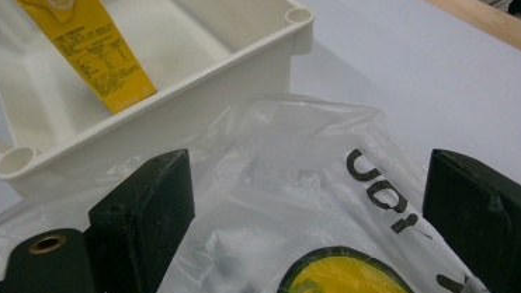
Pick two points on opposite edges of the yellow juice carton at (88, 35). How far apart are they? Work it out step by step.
True span: about 4.2 cm
Edges: (64, 57), (110, 18)
Span in pixels = sqrt((110 - 64)^2 + (57 - 18)^2) = 60 px
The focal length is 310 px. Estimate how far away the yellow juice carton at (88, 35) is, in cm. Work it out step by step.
Depth = focal length * true span / span in pixels = 310 * 4.2 / 60 = 21.7 cm
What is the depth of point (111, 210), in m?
0.064
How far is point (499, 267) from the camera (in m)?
0.071
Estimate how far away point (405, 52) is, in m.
0.290
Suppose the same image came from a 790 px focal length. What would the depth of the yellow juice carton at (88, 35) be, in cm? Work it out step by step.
Depth = focal length * true span / span in pixels = 790 * 4.2 / 60 = 55.3 cm
